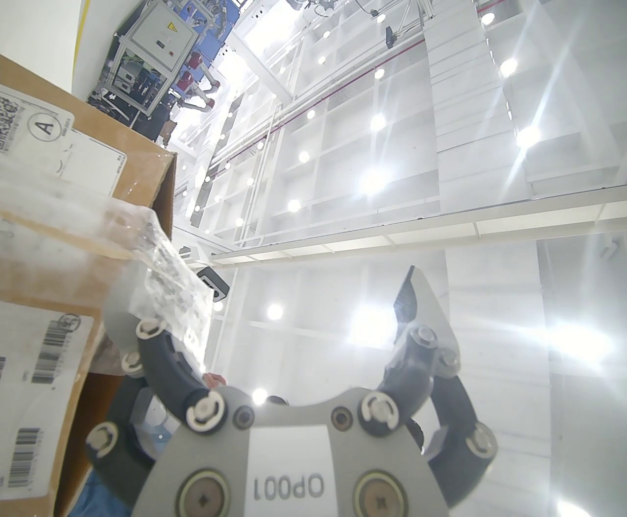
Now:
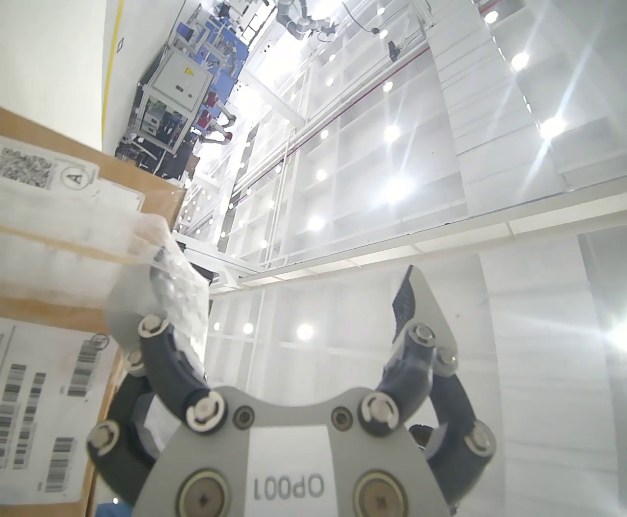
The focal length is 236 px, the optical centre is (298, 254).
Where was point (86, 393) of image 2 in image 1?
[53, 380]
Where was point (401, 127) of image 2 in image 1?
[387, 118]
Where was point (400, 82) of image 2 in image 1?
[391, 72]
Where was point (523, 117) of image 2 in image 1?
[504, 122]
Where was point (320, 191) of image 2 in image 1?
[301, 173]
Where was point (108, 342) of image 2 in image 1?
[79, 324]
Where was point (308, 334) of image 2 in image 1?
[278, 314]
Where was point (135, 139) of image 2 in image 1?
[106, 95]
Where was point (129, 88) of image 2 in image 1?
[104, 38]
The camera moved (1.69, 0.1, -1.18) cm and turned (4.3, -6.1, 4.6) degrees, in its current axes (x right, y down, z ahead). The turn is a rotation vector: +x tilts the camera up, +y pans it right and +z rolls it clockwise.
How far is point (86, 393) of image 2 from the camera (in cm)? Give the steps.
Match in image 1: (53, 380)
Lens distortion: too large to triangulate
Depth ≈ 13.2 cm
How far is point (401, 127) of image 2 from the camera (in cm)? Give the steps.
Match in image 1: (387, 118)
Lens distortion: small
With the camera's turn undone = (387, 118) rotated by (-4.3, 6.1, -4.6) degrees = (402, 128)
Shift in x = 402 − 401 = 1 px, too small to triangulate
Depth ≈ 644.2 cm
